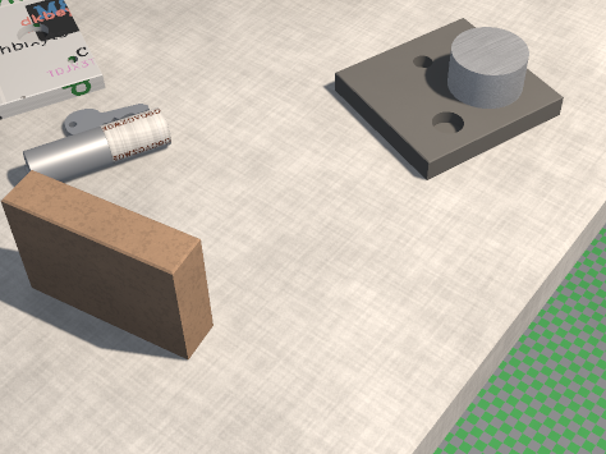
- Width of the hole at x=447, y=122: 0.015 meters
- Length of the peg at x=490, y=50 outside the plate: 0.020 meters
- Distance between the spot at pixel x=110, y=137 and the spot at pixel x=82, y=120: 0.035 meters
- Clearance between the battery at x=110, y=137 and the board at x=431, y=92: 0.087 meters
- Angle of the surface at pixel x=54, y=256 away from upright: 0 degrees
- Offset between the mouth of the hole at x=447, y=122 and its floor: 0.007 meters
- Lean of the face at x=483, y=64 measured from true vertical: 90 degrees
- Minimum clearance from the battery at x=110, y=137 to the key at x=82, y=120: 0.009 meters
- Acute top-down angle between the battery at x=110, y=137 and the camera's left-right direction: 26 degrees
